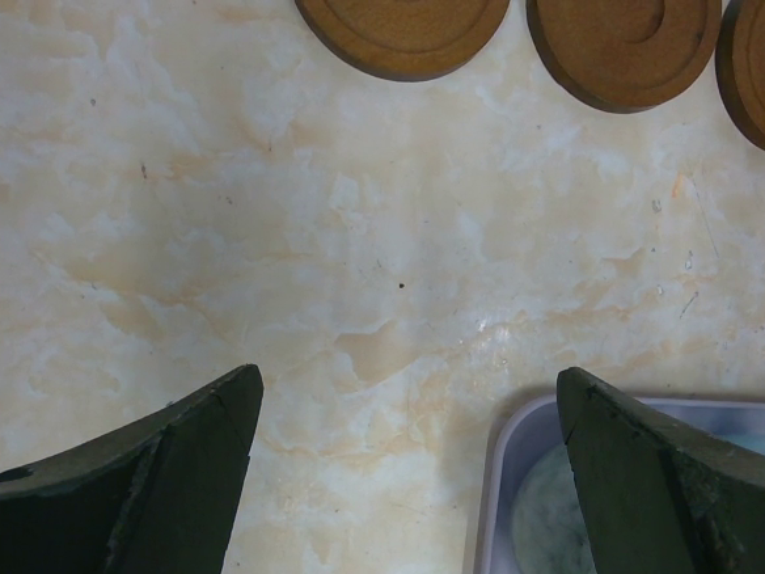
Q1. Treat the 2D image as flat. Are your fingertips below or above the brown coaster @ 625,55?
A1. below

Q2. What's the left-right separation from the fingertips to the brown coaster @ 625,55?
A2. 11.2 centimetres right

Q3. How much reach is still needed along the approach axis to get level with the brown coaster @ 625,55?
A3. 19.5 centimetres

